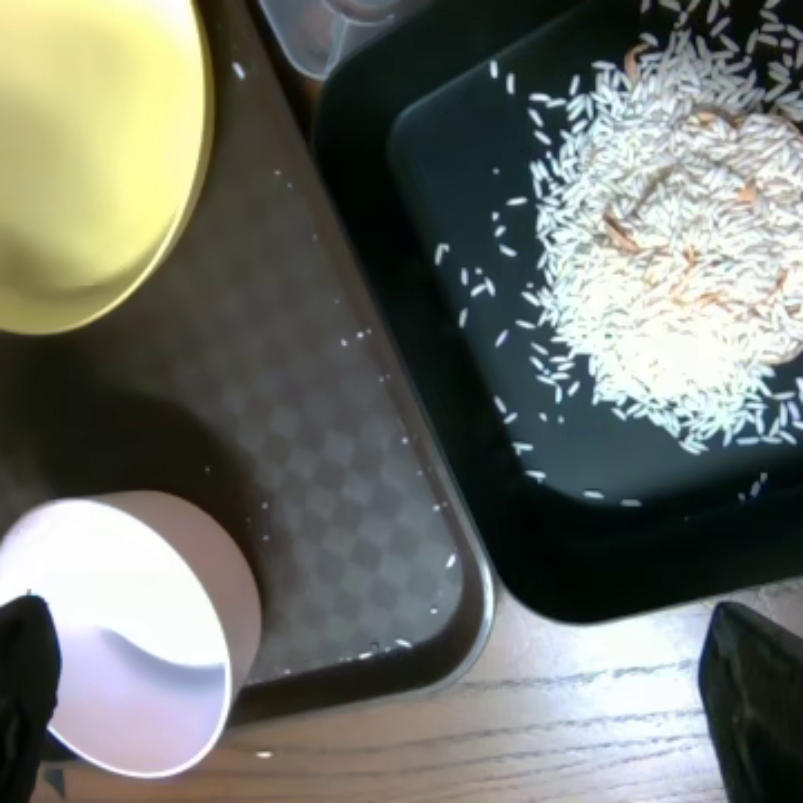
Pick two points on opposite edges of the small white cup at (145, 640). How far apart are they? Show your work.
Actual span ≈ 11.5 cm
Edges: (79, 500), (200, 756)
Span in the image = √((200 − 79)² + (756 − 500)²) = 283 px
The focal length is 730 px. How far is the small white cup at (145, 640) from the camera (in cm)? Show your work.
Depth = focal length × actual span ÷ span in the image = 730 × 11.5 ÷ 283 = 29.7 cm
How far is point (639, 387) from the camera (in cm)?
23.8
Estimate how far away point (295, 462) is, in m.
0.293
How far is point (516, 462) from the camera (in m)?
0.260
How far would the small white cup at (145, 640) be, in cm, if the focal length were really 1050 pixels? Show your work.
Depth = focal length × actual span ÷ span in the image = 1050 × 11.5 ÷ 283 = 42.7 cm
